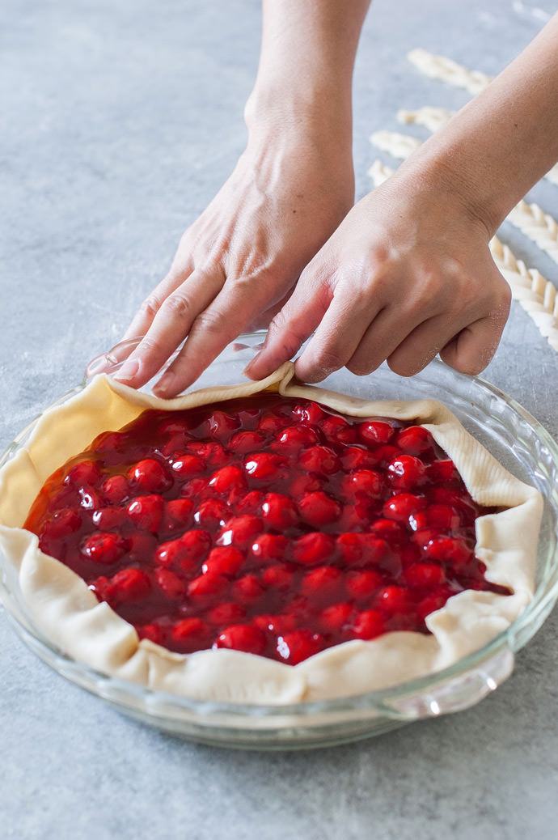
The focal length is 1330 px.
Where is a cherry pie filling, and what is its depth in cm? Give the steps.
Pixel: (263, 525)
Endpoints: (27, 518), (474, 535)
Size in the image = sqrt((474 - 27)^2 + (535 - 518)^2) = 447 px
Real size: about 18.9 cm
Distance from the camera = focal length * real size / size in the image = 1330 * 18.9 / 447 = 56.2 cm
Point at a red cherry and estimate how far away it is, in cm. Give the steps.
Pixel: (243, 638)
Endpoints: (217, 637), (265, 641)
Size in the image = sqrt((265 - 217)^2 + (641 - 637)^2) = 48 px
Real size: about 1.9 cm
Distance from the camera = focal length * real size / size in the image = 1330 * 1.9 / 48 = 52.6 cm
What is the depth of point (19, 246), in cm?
82.5
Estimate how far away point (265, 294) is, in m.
0.650
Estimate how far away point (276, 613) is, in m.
0.529
